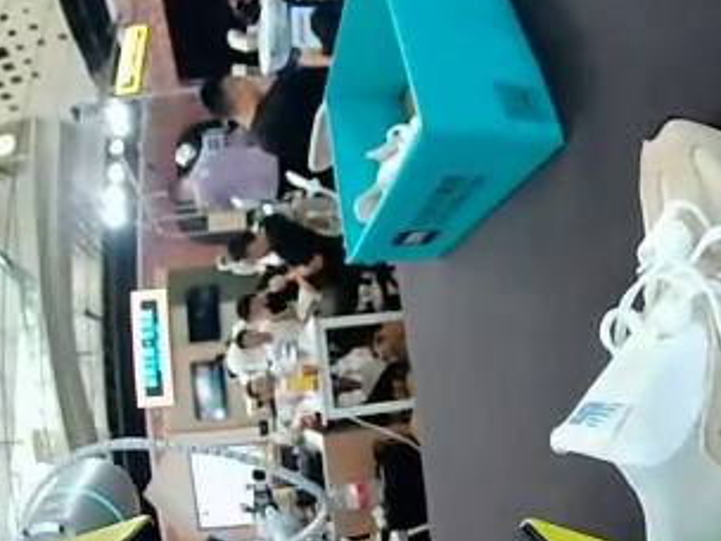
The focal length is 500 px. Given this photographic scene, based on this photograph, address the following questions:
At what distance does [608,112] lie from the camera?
1.180 ft

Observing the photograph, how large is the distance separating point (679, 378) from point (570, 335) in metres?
0.271

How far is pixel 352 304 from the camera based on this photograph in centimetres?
312.7

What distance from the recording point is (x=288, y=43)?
2879 mm

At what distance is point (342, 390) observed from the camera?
9.464 ft

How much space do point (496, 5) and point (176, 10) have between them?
20.135 feet

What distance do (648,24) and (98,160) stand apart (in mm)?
7087

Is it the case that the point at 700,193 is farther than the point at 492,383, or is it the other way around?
the point at 492,383

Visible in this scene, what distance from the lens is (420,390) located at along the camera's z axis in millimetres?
884

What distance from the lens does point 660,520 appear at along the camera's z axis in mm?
213

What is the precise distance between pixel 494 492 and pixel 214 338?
6.136 m

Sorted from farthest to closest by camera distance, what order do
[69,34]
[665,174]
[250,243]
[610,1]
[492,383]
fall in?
1. [69,34]
2. [250,243]
3. [492,383]
4. [610,1]
5. [665,174]

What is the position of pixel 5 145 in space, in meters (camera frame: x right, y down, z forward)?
(-4.662, -1.873, 5.338)

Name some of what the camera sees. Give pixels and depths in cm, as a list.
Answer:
- teal box (447, 98): 40.4 cm
- white shoe (719, 371): 17.3 cm

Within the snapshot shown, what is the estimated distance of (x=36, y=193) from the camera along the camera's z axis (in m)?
5.534

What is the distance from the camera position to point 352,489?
2.563 meters

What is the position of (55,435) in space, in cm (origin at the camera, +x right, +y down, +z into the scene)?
(-405.2, 205.9, 546.7)

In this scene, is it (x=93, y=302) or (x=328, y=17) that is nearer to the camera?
(x=328, y=17)
